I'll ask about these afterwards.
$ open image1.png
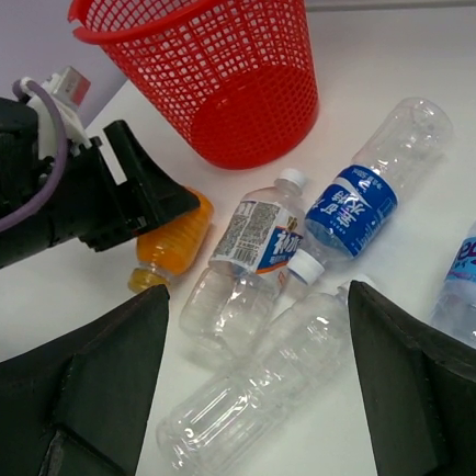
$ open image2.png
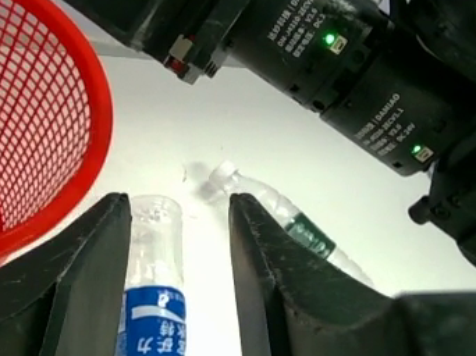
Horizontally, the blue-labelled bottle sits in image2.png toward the left.
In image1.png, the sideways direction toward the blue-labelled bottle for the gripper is right.
